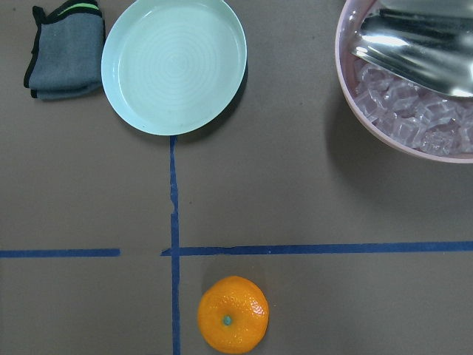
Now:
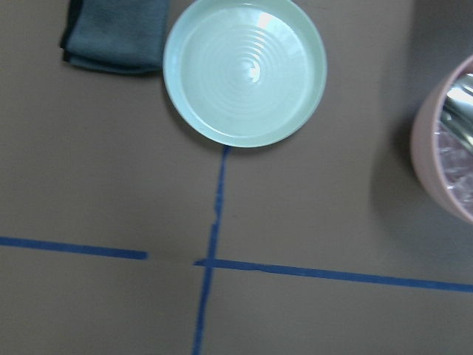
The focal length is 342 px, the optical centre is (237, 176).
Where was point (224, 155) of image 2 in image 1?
[171, 147]
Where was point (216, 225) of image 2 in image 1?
[175, 215]
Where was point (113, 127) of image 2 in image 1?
[78, 144]
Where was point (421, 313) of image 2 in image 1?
[422, 280]
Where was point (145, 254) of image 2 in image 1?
[118, 250]
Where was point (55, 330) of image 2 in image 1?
[58, 327]
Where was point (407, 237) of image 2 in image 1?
[384, 193]
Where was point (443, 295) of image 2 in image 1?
[448, 255]
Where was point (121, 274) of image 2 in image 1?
[101, 272]
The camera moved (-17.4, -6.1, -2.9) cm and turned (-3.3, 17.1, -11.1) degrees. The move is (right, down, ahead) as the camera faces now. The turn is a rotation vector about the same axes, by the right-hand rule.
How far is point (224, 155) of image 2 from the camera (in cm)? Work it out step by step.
Match in image 1: (171, 147)
Lens distortion: small
With the camera's turn undone = (171, 147) rotated by (3.3, -17.1, 11.1) degrees = (65, 98)
Shift in x = 65 - 224 = -159 px
Pixels from centre = 65 - 237 = -172 px
Depth = (focal length * move right - pixels from centre * move ahead) / shift = (342 * (-17.4) - (-172) * (-2.9)) / (-159) = (-5950.8 - 498.8) / (-159) = -6449.6 / (-159) = 40.6 cm
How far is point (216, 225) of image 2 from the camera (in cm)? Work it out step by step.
Match in image 1: (175, 215)
Lens distortion: small
With the camera's turn undone = (175, 215) rotated by (3.3, -17.1, 11.1) degrees = (56, 174)
Shift in x = 56 - 216 = -160 px
Pixels from centre = 56 - 237 = -181 px
Depth = (focal length * move right - pixels from centre * move ahead) / shift = (342 * (-17.4) - (-181) * (-2.9)) / (-160) = (-5950.8 - 524.9) / (-160) = -6475.7 / (-160) = 40.5 cm
